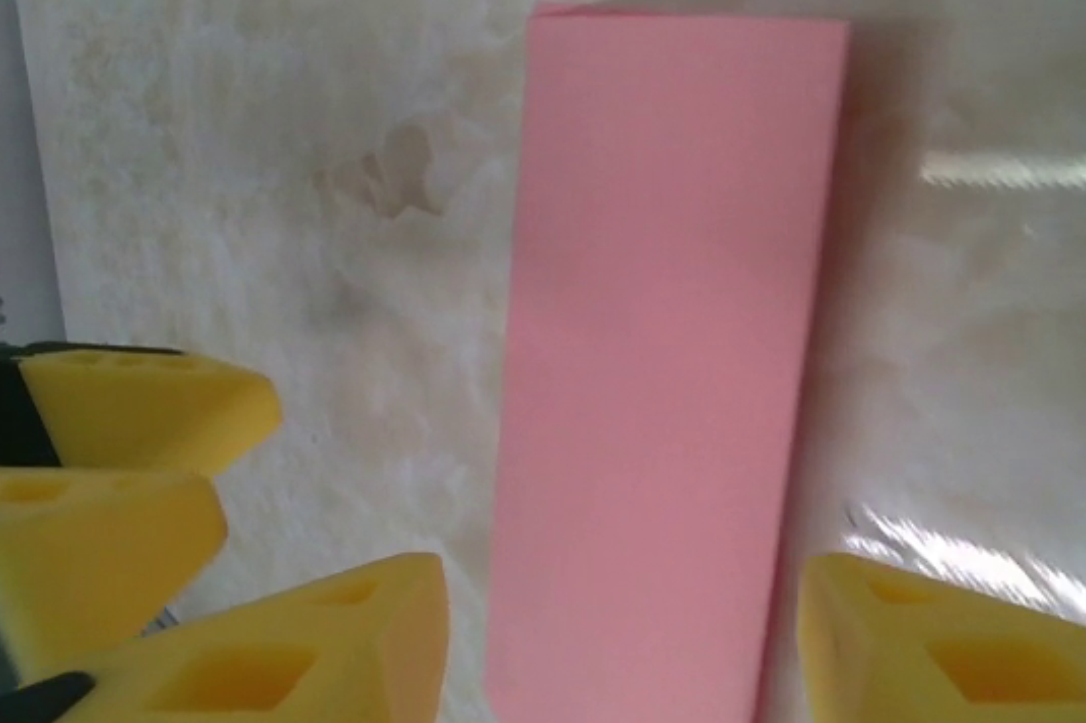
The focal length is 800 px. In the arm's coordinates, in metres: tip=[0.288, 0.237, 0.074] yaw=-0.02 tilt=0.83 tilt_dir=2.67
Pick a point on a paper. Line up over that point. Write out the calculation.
Paper: pixel (670, 208)
Spot straight below the gripper: (881, 459)
Error right in the image ~ -0.042 m
Error up in the image ~ 0.043 m
Image right, in the arm's axes = (cos(yaw), sin(yaw)) = (cos(-0.02), sin(-0.02)) = (1.000, -0.020)
Image up, in the arm's axes = (-sin(yaw), cos(yaw)) = (0.020, 1.000)
Move = error right * image right + error up * image up = -0.042 * (1.000, -0.020) + 0.043 * (0.020, 1.000) = (-0.041, 0.044) m
New position = tip + move = (0.288, 0.237) + (-0.041, 0.044) = (0.247, 0.281) m
Length of the move = sqrt((-0.041)**2 + 0.044**2) = 0.060 m
Already lined up (within 0.02 m)? 0.060 >= 0.02, so no
